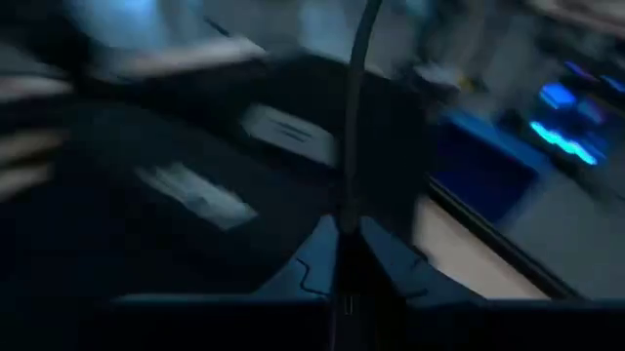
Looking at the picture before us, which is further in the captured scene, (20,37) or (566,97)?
(566,97)

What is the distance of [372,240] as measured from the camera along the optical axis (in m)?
0.085

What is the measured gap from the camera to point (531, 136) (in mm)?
2273

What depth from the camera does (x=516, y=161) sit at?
1.186 m

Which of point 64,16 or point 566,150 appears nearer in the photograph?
point 64,16

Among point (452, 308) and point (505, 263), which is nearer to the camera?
point (452, 308)

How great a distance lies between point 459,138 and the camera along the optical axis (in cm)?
134.3

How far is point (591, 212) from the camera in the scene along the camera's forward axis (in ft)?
6.384

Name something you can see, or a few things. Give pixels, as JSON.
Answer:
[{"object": "thin black cable", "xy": [353, 116]}]

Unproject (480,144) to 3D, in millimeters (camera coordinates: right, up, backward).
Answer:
(668, 130, -1275)

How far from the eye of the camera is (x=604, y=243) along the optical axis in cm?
177.7

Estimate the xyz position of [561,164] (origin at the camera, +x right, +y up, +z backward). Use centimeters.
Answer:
(168.6, 8.6, -215.5)

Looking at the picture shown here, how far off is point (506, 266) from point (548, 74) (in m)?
2.362

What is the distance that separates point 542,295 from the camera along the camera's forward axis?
39.2 cm

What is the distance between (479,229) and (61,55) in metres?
0.659

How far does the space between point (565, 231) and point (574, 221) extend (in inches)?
5.05

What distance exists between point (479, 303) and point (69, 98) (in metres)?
0.664

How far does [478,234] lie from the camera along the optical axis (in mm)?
446
